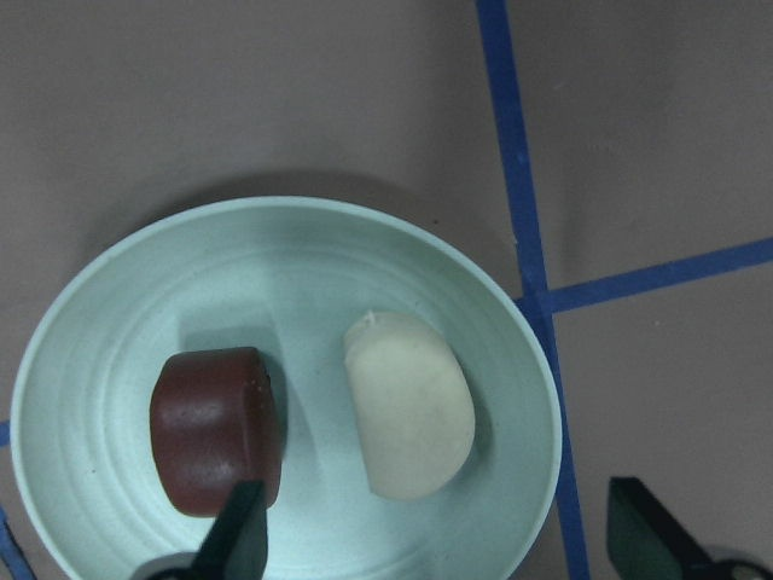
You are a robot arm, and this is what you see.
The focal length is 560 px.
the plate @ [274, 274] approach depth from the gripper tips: 2.1 in.
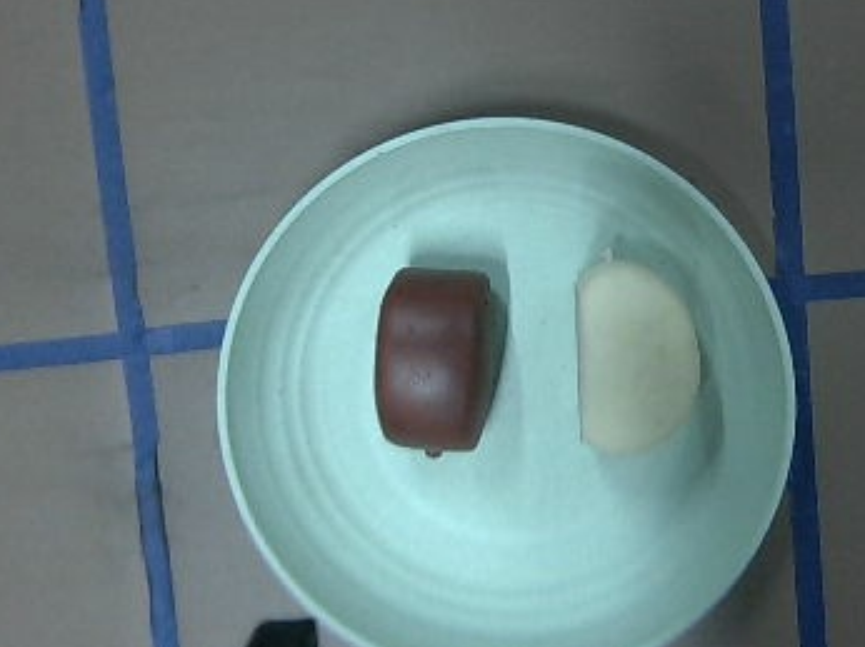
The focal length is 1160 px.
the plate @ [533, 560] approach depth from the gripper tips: 10.3 in.
